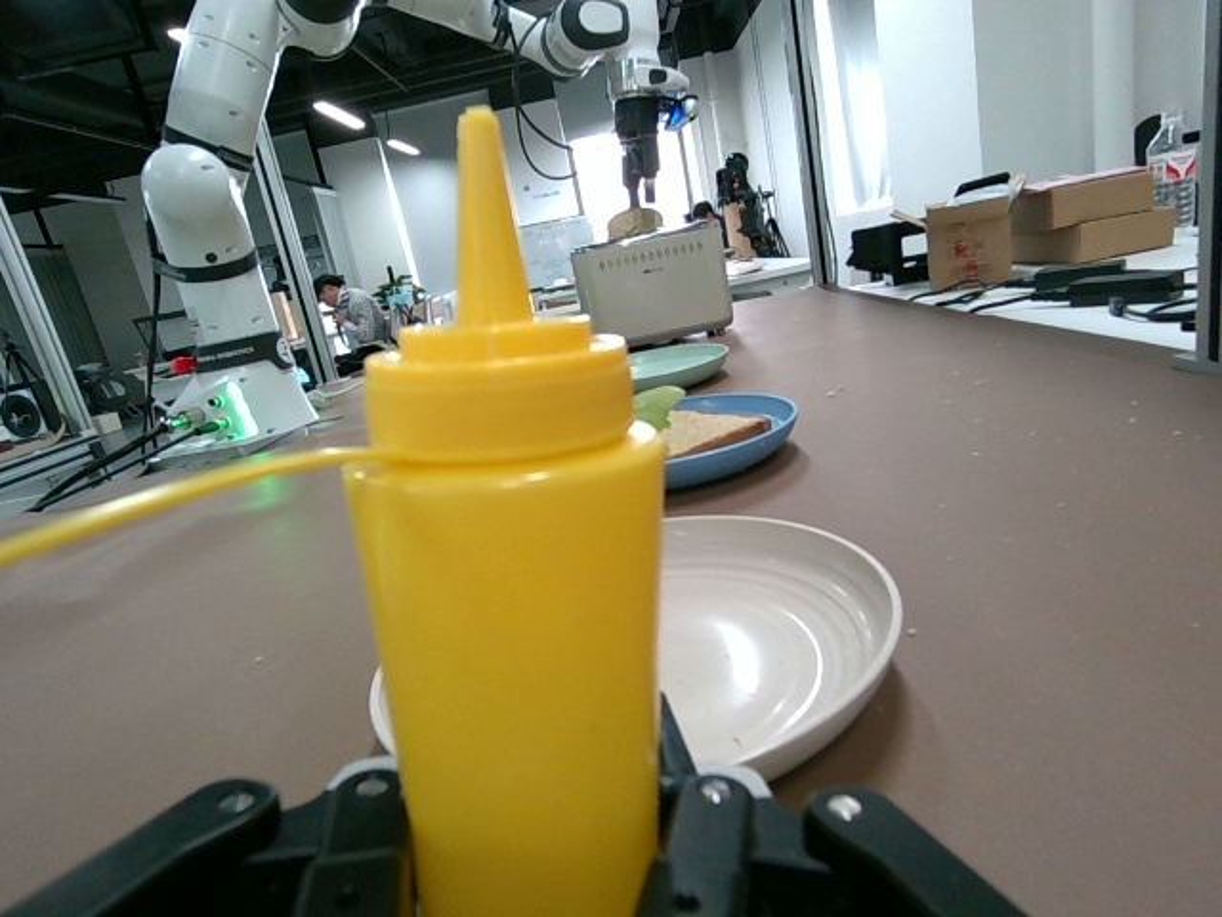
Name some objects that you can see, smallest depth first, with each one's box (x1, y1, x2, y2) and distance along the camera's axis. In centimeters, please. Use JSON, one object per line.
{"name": "white plate", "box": [661, 516, 903, 779], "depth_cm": 29.0}
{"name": "blue plate", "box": [666, 394, 798, 489], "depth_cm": 48.8}
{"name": "green lettuce leaf", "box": [634, 386, 685, 430], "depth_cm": 52.1}
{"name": "bread slice", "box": [661, 409, 771, 458], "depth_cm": 55.3}
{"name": "green plate", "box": [630, 344, 729, 392], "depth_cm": 92.0}
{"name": "silver toaster", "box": [571, 220, 733, 346], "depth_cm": 120.6}
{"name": "cardboard box", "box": [924, 197, 1012, 290], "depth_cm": 124.5}
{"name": "cardboard box", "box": [1012, 168, 1153, 233], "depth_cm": 124.7}
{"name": "cardboard box", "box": [1012, 208, 1176, 264], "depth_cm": 125.2}

